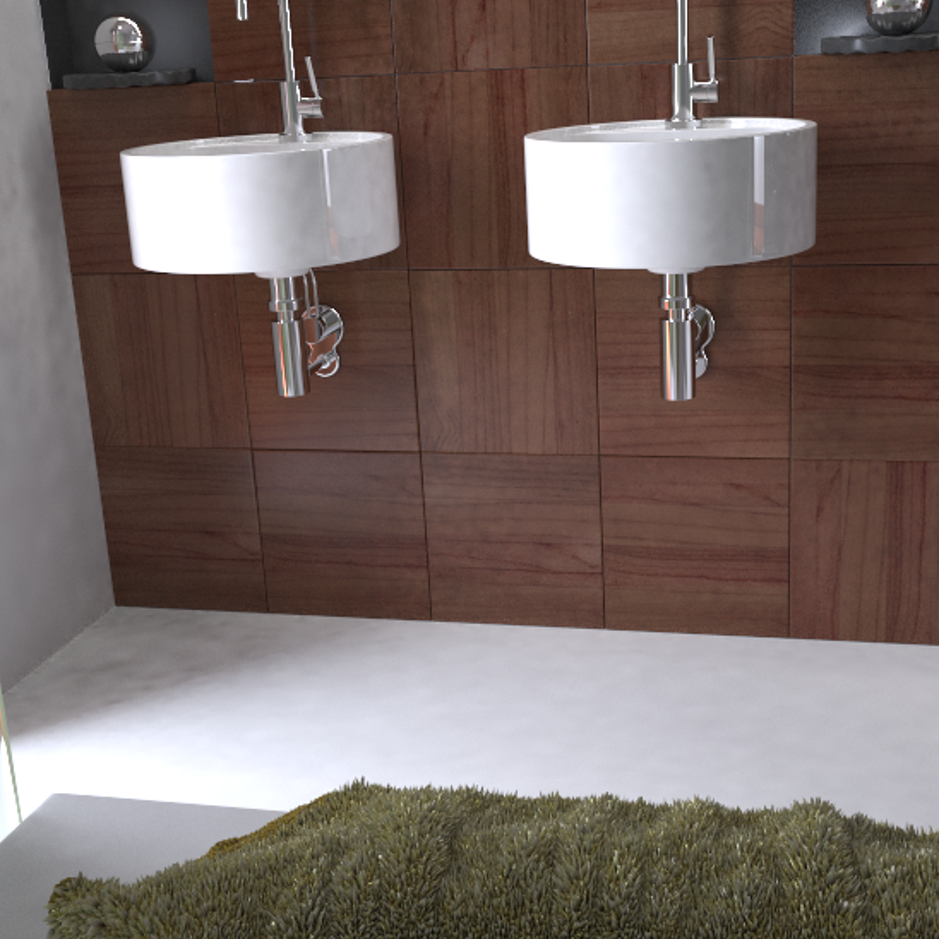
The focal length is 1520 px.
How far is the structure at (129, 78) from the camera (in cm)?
257.1
